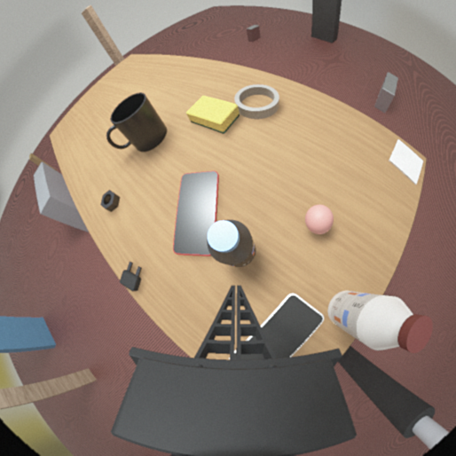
How far ahead, along the approach direction, is the sponge at 213,114 from the gripper fingers, in m?
Answer: Along the gripper's pointing direction, the sponge at 213,114 lies ahead of the fingertips by 0.268 m.
How far ahead, along the approach direction, is the plug from the gripper fingers, in m?
Answer: Along the gripper's pointing direction, the plug lies ahead of the fingertips by 0.118 m.
How far ahead, along the approach direction, is the nut from the gripper fingers, in m?
Answer: Along the gripper's pointing direction, the nut lies ahead of the fingertips by 0.210 m.
How far ahead, along the approach direction, is the bottle at 227,239 from the gripper fingers, in m?
Answer: Along the gripper's pointing direction, the bottle at 227,239 lies ahead of the fingertips by 0.046 m.
How far ahead, along the approach direction, is the phone at 288,327 from the gripper fingers, in m?
Answer: Along the gripper's pointing direction, the phone at 288,327 lies ahead of the fingertips by 0.056 m.
How far ahead, along the approach direction, is the phone at 195,213 from the gripper fingers, in m?
Answer: Along the gripper's pointing direction, the phone at 195,213 lies ahead of the fingertips by 0.177 m.
